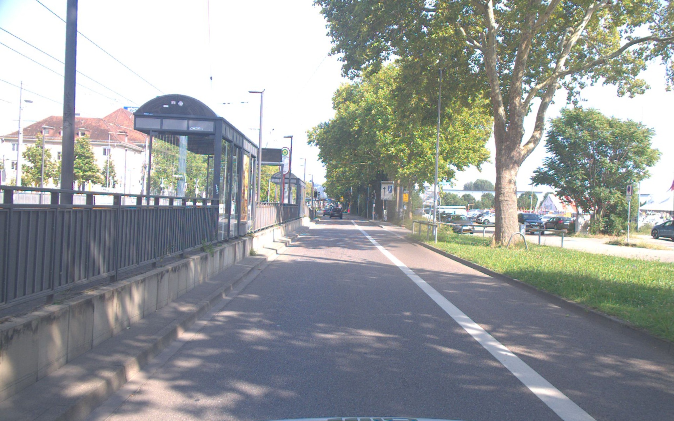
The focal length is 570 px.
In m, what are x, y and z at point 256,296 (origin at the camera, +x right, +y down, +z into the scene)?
(-1.39, 1.38, 9.19)

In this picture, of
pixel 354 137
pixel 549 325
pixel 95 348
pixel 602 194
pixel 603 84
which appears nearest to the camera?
pixel 95 348

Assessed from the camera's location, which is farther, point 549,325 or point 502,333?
point 549,325

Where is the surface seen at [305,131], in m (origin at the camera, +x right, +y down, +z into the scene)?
(-4.35, -8.40, 65.93)

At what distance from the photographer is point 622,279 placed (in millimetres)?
11144

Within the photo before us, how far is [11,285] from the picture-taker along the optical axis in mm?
4139

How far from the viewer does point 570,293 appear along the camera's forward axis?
9.05 metres

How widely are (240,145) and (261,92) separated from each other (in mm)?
5319

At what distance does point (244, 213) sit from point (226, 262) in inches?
127

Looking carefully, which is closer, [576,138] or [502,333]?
[502,333]

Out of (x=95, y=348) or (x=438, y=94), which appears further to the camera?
(x=438, y=94)

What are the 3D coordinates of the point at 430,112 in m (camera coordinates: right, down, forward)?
(4.57, -4.69, 29.33)

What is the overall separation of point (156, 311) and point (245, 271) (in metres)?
4.64

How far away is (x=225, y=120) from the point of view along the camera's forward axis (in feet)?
39.7

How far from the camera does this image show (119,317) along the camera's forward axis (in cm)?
603

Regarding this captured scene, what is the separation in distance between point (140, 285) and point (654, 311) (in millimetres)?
6521

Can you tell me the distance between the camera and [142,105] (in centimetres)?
1174

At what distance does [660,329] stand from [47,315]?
646cm

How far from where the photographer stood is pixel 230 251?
12.3 metres

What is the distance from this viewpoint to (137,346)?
543cm

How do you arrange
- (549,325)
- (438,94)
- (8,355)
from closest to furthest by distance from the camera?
1. (8,355)
2. (549,325)
3. (438,94)

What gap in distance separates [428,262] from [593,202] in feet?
105

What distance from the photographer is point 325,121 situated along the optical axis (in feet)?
224
